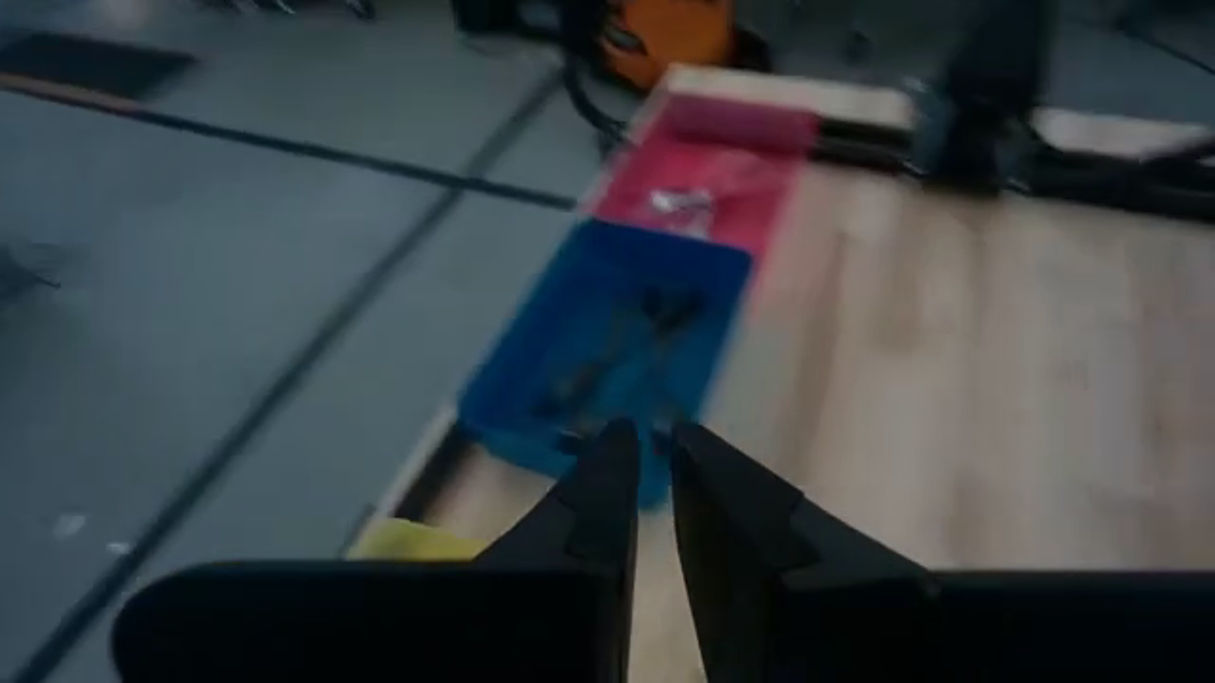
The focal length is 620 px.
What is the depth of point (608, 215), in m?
0.67
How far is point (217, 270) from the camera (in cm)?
200.7
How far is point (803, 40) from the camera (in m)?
2.51
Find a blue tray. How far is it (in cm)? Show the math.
Position in the image: (579, 325)
Edge pixels: (517, 317), (706, 386)
Size in pixels = √((706 − 517)² + (386 − 317)²) = 201 px
Actual size ≈ 18.4 cm
Depth = focal length × actual size ÷ size in pixels = 620 × 18.4 ÷ 201 = 56.8 cm
